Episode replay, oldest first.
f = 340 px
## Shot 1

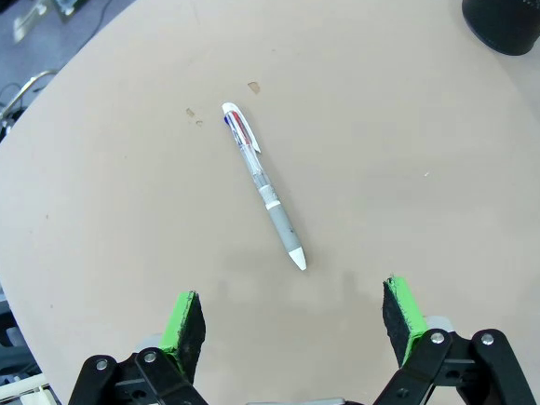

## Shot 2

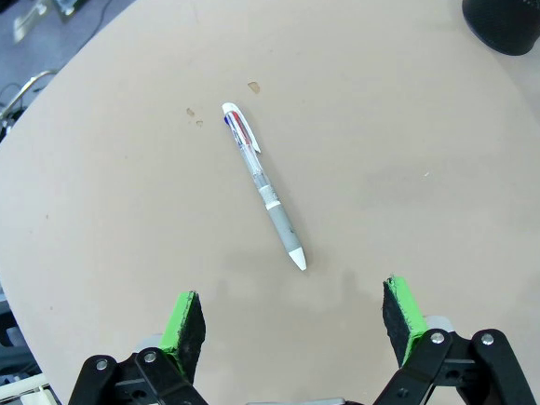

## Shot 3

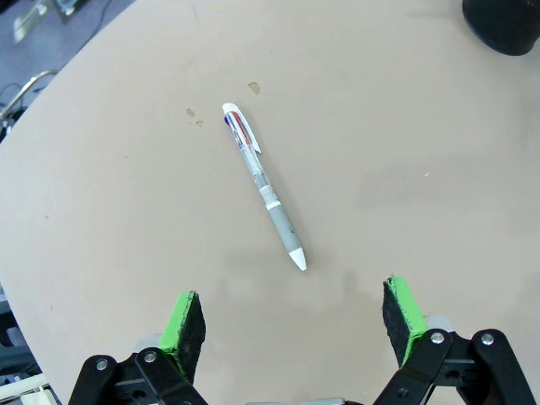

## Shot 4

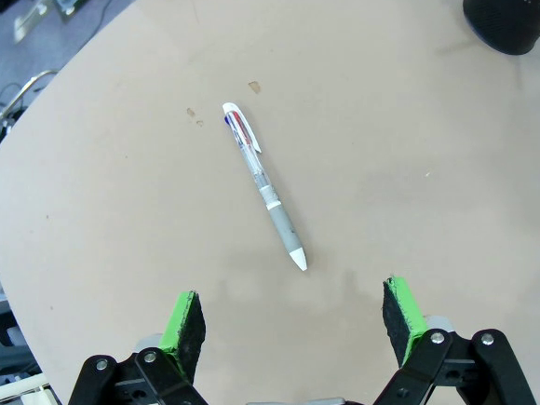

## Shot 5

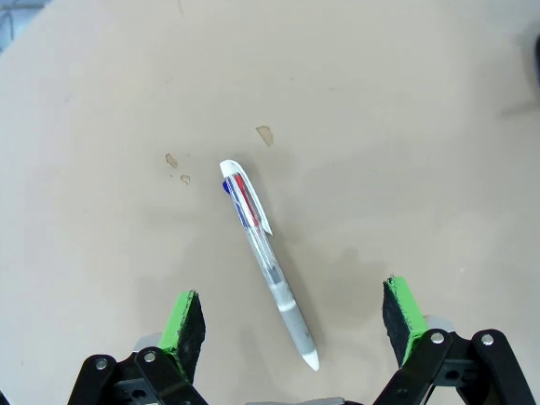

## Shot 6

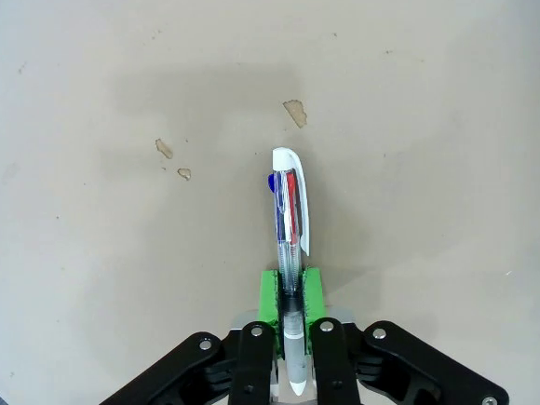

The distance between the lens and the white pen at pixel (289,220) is 136 mm.
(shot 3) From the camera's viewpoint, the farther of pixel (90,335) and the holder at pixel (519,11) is pixel (90,335).
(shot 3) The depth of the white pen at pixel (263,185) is 248 mm.
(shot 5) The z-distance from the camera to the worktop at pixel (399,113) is 185 mm.
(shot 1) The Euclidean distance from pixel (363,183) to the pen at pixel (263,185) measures 73 mm.
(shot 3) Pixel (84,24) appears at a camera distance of 1421 mm.
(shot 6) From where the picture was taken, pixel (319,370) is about 87 mm away.
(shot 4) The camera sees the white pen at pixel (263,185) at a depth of 248 mm.
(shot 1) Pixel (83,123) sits 297 mm from the camera.
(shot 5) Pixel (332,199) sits 192 mm from the camera.
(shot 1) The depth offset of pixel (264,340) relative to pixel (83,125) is -53 mm.
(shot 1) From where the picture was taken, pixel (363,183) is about 242 mm away.
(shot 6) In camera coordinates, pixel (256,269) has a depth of 156 mm.
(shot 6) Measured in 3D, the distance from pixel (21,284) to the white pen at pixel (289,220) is 170 mm.
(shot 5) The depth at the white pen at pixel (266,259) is 192 mm.
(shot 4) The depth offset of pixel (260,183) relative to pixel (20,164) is -66 mm.
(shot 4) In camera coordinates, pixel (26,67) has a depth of 1492 mm.
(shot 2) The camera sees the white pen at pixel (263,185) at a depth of 248 mm.
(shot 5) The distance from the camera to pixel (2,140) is 199 mm.
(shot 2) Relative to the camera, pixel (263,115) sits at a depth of 262 mm.
